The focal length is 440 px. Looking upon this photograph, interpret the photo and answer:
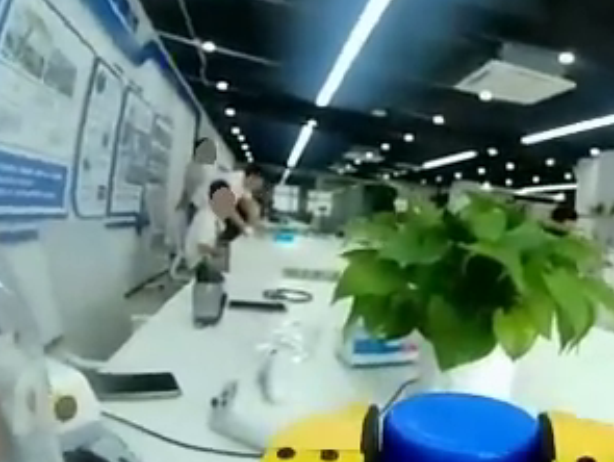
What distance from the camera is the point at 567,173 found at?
4467 mm

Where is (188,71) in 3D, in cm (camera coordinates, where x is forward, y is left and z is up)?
(536.7, 165.7, 195.8)

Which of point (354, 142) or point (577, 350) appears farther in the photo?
point (354, 142)

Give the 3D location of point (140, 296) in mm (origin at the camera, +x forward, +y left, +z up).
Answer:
(3957, 1617, -614)

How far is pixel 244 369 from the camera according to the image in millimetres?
724

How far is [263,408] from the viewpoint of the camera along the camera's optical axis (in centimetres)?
54.8

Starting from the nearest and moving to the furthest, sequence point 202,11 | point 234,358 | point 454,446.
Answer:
point 454,446
point 234,358
point 202,11

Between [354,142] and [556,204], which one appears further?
[354,142]

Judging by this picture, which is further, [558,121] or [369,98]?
[369,98]

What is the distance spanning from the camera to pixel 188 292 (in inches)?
50.31

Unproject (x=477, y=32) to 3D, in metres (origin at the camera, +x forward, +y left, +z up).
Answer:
(3.220, -1.344, 1.678)

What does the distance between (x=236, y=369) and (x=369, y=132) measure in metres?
4.952

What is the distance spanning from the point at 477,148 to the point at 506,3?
7.553 feet

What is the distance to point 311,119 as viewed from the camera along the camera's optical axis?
18.325 ft

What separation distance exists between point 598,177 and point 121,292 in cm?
481.7

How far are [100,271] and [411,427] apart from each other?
366.2 centimetres

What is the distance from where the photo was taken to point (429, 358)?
59.1 centimetres

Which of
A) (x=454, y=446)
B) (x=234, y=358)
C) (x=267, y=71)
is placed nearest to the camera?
(x=454, y=446)

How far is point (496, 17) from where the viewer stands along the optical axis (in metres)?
2.942

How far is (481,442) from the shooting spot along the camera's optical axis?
0.084 m

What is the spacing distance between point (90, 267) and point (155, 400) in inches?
116.15

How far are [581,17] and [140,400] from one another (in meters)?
3.465

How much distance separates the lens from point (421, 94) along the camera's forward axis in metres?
4.710
